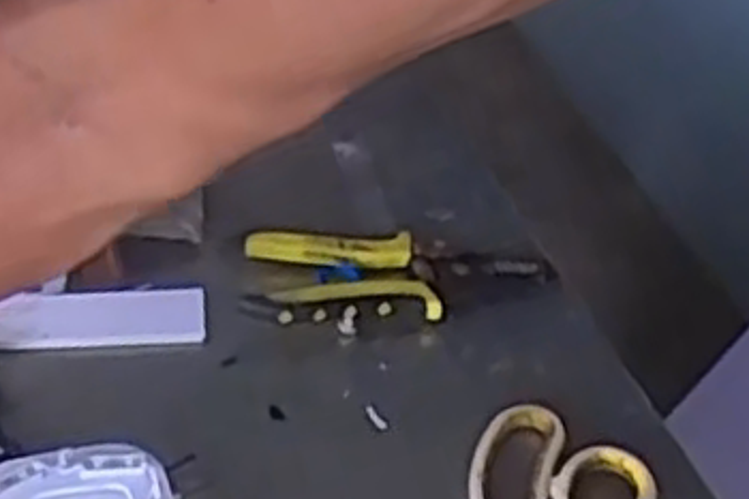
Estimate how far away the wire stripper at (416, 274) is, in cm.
66.2
